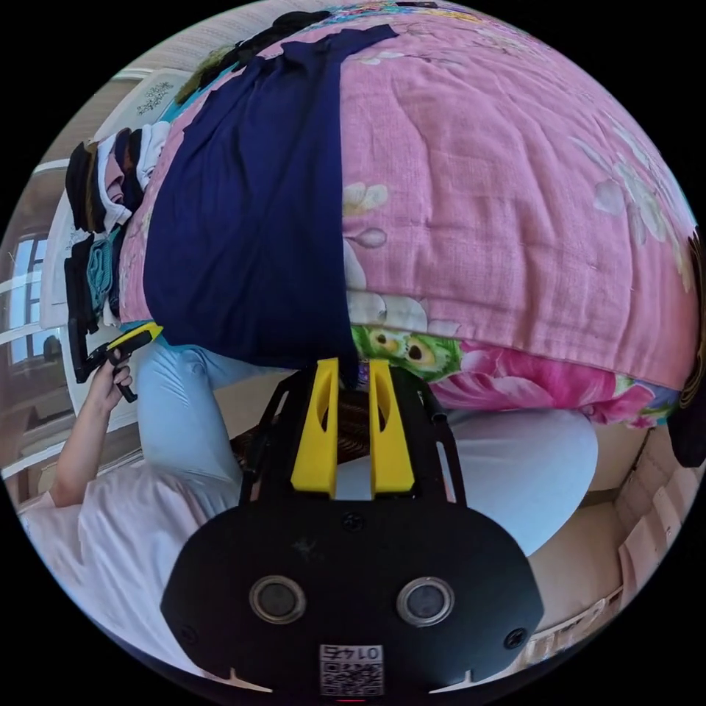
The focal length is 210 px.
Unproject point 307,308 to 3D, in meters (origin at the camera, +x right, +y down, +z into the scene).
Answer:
(-0.037, -0.041, 0.158)

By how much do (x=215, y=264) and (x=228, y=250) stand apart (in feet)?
0.088

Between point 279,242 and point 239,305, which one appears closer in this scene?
point 279,242

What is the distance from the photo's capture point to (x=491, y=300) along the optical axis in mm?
104

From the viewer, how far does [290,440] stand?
2.83 inches

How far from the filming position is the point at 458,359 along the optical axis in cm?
13.7

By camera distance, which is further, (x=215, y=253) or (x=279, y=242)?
(x=215, y=253)

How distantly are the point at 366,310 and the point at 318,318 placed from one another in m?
0.040

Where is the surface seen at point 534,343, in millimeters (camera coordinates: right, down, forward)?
(114, -11, 100)

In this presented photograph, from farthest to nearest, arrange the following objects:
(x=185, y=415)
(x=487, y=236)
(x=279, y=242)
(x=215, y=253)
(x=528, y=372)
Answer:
(x=185, y=415), (x=215, y=253), (x=279, y=242), (x=528, y=372), (x=487, y=236)

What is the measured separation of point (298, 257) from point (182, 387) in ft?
1.279

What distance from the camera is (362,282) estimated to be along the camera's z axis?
0.131 meters

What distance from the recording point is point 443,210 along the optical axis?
3.77 inches

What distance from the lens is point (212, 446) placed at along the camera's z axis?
0.314 metres

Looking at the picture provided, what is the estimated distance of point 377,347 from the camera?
0.518 feet

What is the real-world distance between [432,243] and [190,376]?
0.488m

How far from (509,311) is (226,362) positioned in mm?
554

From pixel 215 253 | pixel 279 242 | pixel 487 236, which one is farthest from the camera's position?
pixel 215 253

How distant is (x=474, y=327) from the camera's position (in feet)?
0.385

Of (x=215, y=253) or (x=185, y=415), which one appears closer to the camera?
(x=215, y=253)

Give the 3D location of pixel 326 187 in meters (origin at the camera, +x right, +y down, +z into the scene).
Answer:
(-0.019, -0.119, 0.112)

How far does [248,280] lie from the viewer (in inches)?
6.68

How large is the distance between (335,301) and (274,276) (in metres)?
0.061
